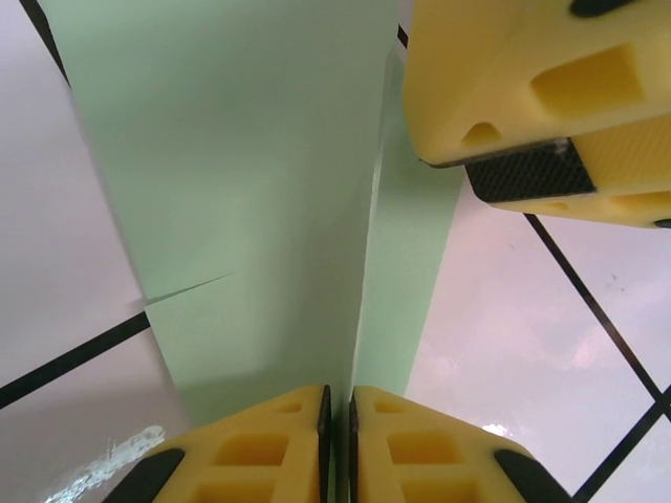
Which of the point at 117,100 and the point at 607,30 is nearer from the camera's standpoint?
the point at 607,30

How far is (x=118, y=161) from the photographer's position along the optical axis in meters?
0.106

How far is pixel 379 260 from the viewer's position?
116 millimetres

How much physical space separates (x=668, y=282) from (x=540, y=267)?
2.04 inches

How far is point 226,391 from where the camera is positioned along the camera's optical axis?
0.097m

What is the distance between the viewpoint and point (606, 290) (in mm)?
133

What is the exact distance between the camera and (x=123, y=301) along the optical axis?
0.097m

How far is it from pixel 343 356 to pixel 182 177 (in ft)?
0.205

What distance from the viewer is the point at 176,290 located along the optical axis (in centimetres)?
10.0

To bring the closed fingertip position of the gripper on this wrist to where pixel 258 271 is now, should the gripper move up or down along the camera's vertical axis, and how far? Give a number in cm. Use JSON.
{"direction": "up", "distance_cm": 3.0}

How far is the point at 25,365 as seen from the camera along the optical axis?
88mm

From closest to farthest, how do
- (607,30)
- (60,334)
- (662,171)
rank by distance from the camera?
(607,30) < (662,171) < (60,334)

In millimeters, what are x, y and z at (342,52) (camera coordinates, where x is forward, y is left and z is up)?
(134, -3, 65)

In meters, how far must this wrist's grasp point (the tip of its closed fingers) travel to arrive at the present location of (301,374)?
0.013

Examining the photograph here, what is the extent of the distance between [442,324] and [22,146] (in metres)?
0.117

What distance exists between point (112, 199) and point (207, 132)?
3.1 cm

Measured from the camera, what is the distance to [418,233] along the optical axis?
0.400ft

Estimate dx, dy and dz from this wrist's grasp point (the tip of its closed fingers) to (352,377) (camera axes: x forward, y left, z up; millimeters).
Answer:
(8, -3, 4)

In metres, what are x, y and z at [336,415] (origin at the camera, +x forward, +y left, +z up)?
(0.096, -0.001, -0.038)

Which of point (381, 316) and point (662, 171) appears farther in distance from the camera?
point (381, 316)

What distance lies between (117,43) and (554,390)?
0.518 ft

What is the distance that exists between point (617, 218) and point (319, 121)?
0.081m

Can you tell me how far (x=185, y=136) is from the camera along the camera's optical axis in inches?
4.41

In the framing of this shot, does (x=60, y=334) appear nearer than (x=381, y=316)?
Yes

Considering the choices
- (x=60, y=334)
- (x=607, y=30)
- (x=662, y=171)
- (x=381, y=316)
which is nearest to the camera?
(x=607, y=30)

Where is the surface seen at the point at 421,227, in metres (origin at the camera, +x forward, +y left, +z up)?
(0.123, -0.026, 0.008)

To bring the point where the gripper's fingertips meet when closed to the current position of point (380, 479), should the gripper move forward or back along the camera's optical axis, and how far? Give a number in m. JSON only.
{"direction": "back", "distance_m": 0.036}
